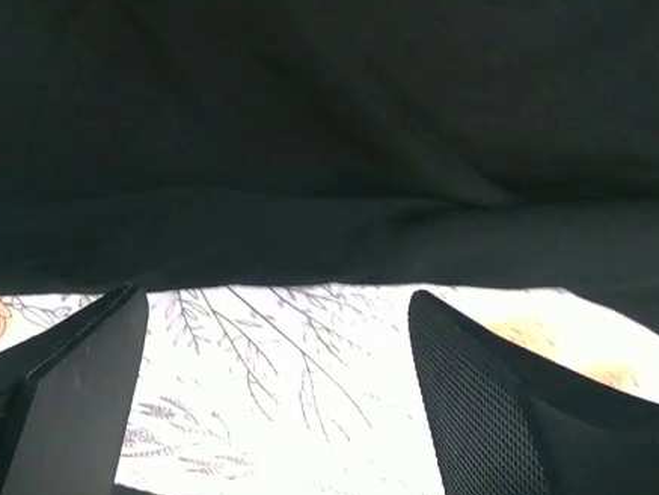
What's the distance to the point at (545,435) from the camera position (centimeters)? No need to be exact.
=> I'd estimate 8 centimeters.
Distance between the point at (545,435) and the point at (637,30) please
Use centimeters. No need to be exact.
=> Estimated: 11 centimeters.
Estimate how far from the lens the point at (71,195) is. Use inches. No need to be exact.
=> The depth is 6 inches.
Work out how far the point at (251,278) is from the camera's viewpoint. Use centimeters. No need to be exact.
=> It's 17 centimeters away.
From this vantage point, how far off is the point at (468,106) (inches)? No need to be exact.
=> That's 6 inches.
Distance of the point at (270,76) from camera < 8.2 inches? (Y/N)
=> Y
